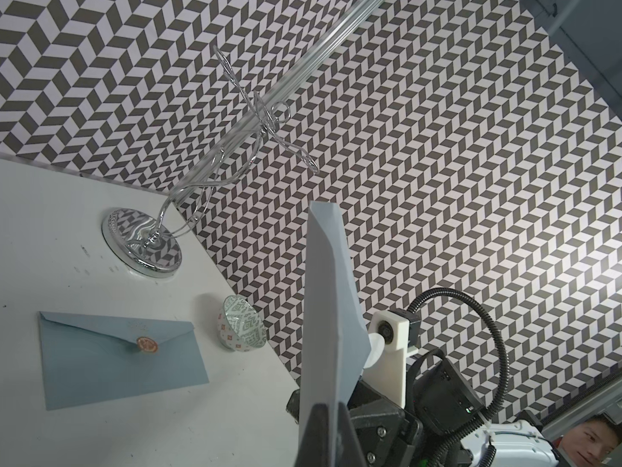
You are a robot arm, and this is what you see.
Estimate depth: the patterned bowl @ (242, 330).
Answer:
about 59.8 cm
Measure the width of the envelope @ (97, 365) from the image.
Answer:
about 10.7 cm
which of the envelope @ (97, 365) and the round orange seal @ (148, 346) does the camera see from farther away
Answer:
the round orange seal
